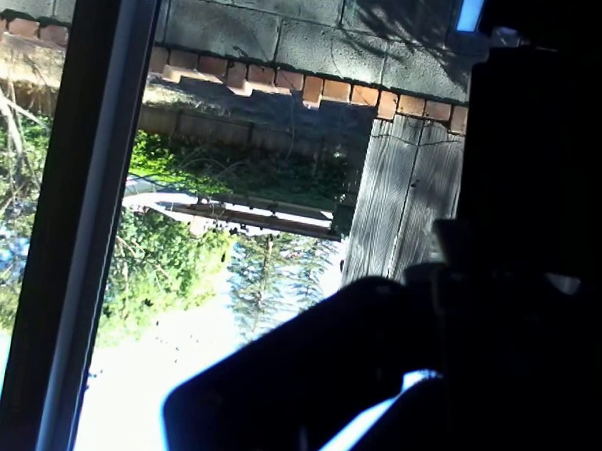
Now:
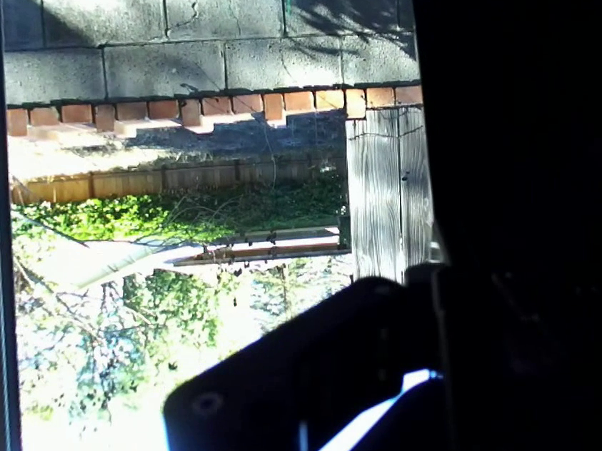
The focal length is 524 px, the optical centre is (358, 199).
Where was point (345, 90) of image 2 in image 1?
[381, 91]
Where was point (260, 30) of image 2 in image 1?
[318, 16]
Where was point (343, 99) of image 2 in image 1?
[377, 98]
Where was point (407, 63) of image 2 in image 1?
[443, 81]
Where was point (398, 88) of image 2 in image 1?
[429, 101]
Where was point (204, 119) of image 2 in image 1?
[246, 84]
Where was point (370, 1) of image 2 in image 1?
[425, 16]
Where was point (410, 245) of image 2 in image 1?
[402, 247]
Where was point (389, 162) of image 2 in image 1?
[404, 166]
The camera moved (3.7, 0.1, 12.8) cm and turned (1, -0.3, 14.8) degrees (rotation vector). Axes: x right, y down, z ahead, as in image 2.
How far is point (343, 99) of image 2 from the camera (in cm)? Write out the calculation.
Same point in image 1: (377, 98)
Lens distortion: small
Without the rotation = (377, 98) rotated by (-1, 0.3, -14.8) degrees = (354, 106)
Disparity in x = 354 - 343 = 11 px
Pixels from centre = 354 - 358 = -4 px
Depth = (focal length × move right - pixels from centre × move ahead) / disparity = (524 × 3.7 - (-4) × 12.8) / 11 = (1938.8 - (-51.2)) / 11 = 1990 / 11 = 180.9 cm
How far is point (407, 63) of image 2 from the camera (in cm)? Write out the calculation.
Same point in image 1: (443, 81)
Lens distortion: small
Without the rotation = (443, 81) rotated by (-1, 0.3, -14.8) degrees = (414, 72)
Disparity in y = 72 - 63 = 9 px, too small to triangulate
Depth ≈ 183.3 cm
